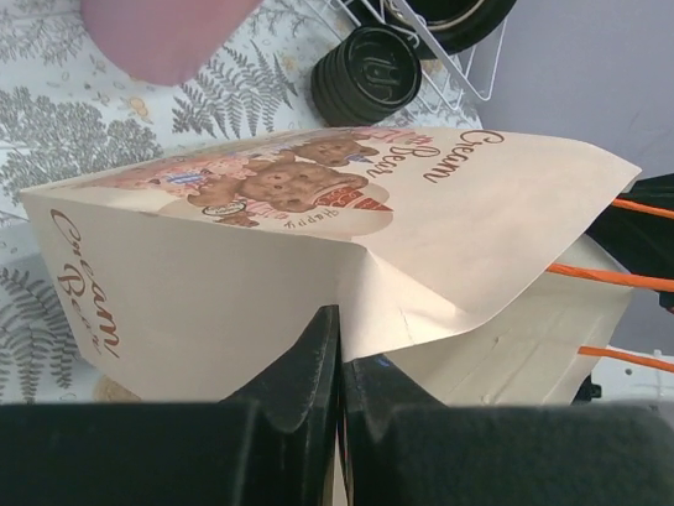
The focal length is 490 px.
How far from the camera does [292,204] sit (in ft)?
0.614

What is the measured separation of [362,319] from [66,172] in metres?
0.309

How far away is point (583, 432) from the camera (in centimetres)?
3.2

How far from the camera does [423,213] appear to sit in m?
0.183

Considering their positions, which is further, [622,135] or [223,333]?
[622,135]

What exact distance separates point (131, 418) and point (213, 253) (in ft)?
0.472

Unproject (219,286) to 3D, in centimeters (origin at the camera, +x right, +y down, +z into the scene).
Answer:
(-4.3, 1.2, 17.6)

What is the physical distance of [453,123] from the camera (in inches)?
28.15

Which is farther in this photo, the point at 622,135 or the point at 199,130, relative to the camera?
the point at 622,135

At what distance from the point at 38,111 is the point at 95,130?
0.038m

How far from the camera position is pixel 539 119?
0.750m

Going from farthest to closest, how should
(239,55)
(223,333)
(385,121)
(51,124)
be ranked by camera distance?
(385,121)
(239,55)
(51,124)
(223,333)

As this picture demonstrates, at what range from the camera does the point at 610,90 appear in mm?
676

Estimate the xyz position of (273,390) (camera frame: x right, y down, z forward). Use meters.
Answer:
(-0.011, 0.024, 0.084)

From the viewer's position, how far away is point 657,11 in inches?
24.32

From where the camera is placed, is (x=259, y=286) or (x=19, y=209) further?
(x=19, y=209)

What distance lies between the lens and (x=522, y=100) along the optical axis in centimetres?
76.0

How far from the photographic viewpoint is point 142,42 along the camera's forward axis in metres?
0.369

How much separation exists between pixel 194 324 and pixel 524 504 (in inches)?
6.96

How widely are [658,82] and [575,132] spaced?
12.0 centimetres

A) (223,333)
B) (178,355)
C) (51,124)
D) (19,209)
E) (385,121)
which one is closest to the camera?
(223,333)

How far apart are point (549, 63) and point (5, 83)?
68.8cm

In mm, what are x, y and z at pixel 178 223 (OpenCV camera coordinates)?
(-58, -11, 179)
